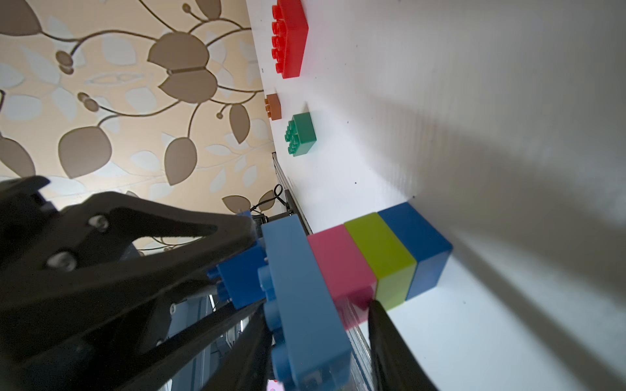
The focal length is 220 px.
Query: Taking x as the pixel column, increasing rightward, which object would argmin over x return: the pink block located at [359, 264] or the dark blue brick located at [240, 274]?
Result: the dark blue brick
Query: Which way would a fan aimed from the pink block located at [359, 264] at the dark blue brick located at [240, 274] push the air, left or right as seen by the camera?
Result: left
